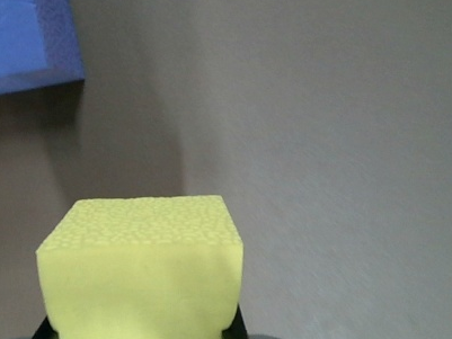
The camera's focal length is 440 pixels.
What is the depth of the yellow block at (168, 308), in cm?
12.5
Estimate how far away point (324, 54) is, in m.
0.233
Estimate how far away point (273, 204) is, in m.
0.242
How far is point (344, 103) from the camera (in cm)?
23.5
